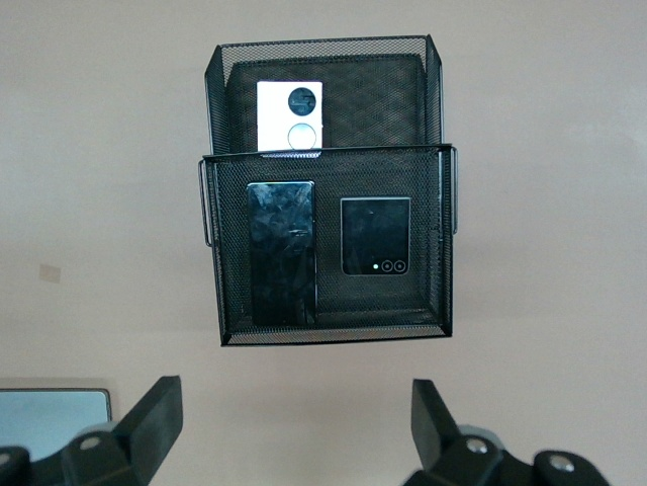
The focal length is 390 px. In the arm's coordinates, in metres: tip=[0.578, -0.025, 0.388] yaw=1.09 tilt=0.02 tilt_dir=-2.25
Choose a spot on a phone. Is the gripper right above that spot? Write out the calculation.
Phone: pixel (279, 207)
Going straight down, the gripper lands at: (317, 271)
Gap right in the picture ~ -0.039 m
Gap up in the picture ~ 0.071 m
Picture right, in the arm's axes = (cos(yaw), sin(yaw)) = (cos(1.09), sin(1.09)) = (0.462, 0.887)
Picture up, in the arm's axes = (-sin(yaw), cos(yaw)) = (-0.887, 0.462)
Move = gap right * picture right + gap up * picture up = -0.039 * (0.462, 0.887) + 0.071 * (-0.887, 0.462) = (-0.081, -0.002) m
New position = tip + move = (0.578, -0.025) + (-0.081, -0.002) = (0.497, -0.027) m
Length of the move = sqrt((-0.081)**2 + (-0.002)**2) = 0.081 m
Lined up (within 0.02 m)? 0.081 >= 0.02, so no
